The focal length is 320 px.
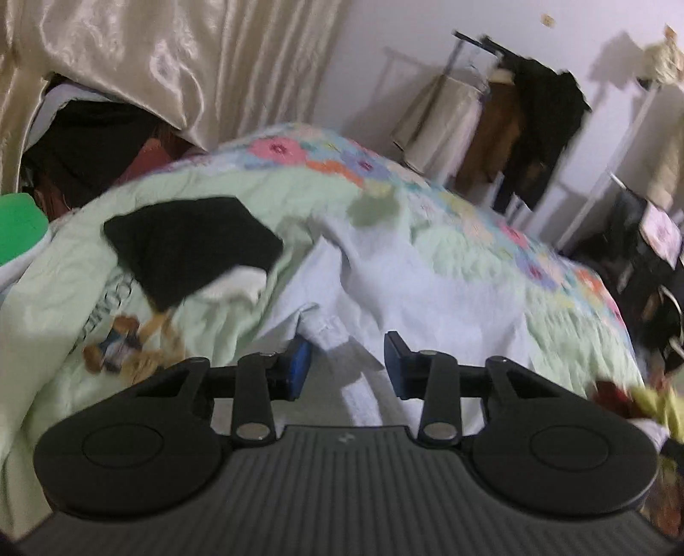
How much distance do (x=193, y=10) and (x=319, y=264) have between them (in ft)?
2.122

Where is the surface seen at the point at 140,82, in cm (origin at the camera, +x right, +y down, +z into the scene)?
(-39.8, -35.2, 45.7)

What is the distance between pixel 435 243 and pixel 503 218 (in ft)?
2.480

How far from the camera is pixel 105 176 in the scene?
17.61 inches

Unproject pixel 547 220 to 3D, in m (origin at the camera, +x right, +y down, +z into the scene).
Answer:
(1.025, -0.209, 1.360)

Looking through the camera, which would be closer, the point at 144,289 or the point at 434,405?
the point at 434,405

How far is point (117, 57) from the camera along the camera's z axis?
1.308ft

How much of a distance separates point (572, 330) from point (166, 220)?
2.595ft

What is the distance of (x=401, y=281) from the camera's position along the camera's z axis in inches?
18.56

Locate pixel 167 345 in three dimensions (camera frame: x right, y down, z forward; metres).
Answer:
(-0.189, 0.090, 0.297)

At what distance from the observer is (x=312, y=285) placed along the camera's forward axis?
40.5cm

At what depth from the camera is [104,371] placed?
9.62 inches

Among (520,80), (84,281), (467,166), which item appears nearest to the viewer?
(84,281)

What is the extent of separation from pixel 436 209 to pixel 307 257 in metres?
0.538

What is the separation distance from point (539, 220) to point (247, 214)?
4.828 feet

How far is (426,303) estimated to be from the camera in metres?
0.502

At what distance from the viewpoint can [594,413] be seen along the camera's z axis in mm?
51

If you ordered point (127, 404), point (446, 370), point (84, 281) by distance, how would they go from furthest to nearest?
point (84, 281)
point (446, 370)
point (127, 404)

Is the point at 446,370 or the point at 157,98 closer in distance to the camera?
the point at 446,370

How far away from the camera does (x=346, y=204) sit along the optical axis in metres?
0.653

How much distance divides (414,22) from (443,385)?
164.1 centimetres

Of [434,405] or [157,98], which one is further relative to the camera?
[157,98]

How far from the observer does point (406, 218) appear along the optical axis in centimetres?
53.5
